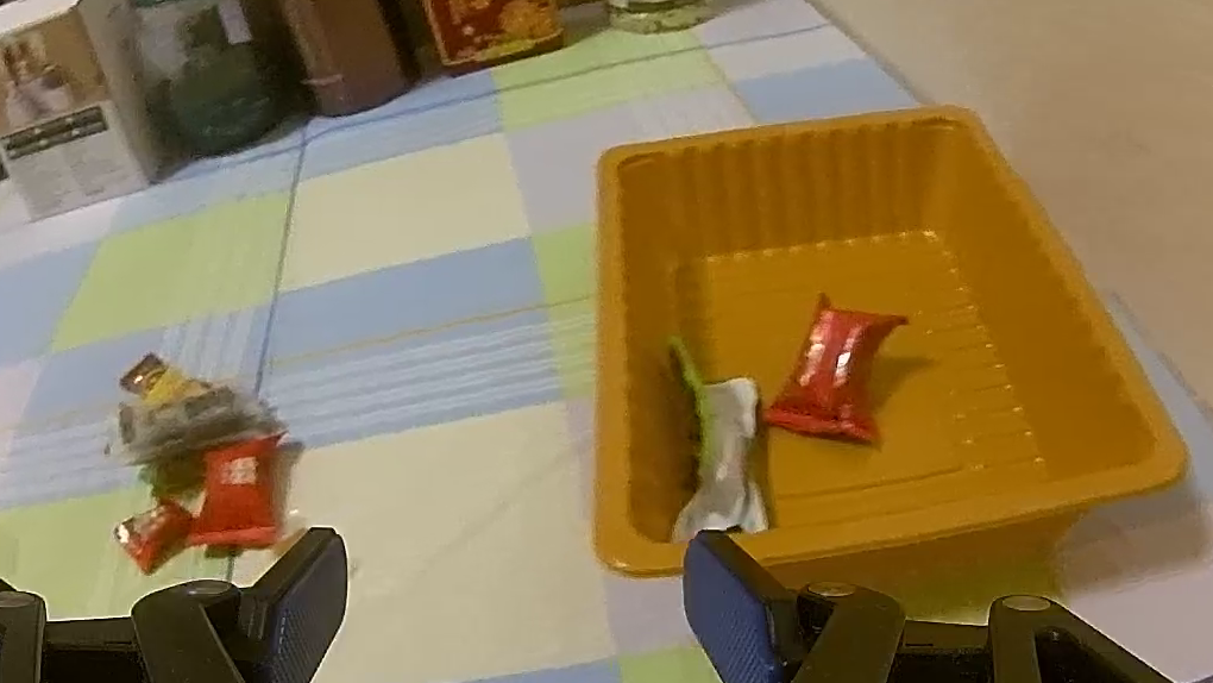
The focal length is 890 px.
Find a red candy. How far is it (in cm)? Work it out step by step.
Pixel: (824, 400)
Edges: (819, 435), (850, 310)
Span in pixels = √((850 − 819)² + (435 − 310)²) = 129 px
Real span ≈ 5.8 cm
Distance = focal length × real span / span in pixels = 890 × 5.8 / 129 = 40.0 cm
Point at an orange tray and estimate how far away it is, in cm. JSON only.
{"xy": [1016, 411], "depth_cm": 36.5}
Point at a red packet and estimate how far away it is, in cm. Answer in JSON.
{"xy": [236, 512], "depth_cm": 41.7}
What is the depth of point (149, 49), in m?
0.697
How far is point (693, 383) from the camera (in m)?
0.379
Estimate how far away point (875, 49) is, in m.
0.641
